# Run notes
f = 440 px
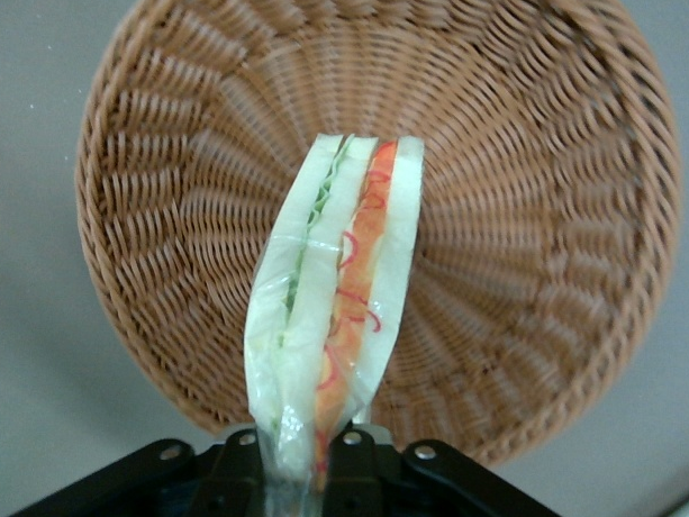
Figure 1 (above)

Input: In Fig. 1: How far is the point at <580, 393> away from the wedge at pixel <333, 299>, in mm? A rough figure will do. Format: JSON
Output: {"result_mm": 154}
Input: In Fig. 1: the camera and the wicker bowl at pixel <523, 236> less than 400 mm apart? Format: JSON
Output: {"result": true}
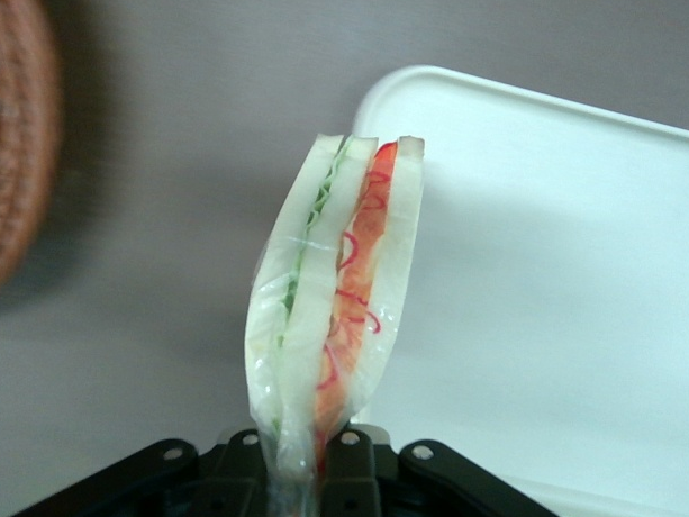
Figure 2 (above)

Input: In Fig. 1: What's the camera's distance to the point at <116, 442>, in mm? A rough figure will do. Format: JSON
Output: {"result_mm": 339}
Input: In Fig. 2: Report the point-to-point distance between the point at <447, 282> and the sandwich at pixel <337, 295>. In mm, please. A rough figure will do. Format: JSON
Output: {"result_mm": 151}
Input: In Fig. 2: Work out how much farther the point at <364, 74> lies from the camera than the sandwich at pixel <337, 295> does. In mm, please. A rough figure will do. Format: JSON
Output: {"result_mm": 104}
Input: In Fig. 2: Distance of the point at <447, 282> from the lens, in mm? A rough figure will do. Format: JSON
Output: {"result_mm": 262}
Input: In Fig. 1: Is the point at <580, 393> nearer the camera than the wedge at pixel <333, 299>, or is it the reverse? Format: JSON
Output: {"result": "wedge at pixel <333, 299>"}
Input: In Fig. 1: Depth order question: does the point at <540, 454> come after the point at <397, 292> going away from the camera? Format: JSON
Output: {"result": true}
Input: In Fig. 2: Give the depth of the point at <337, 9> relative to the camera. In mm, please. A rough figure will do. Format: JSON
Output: {"result_mm": 220}
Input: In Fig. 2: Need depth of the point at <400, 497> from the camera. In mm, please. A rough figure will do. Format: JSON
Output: {"result_mm": 106}
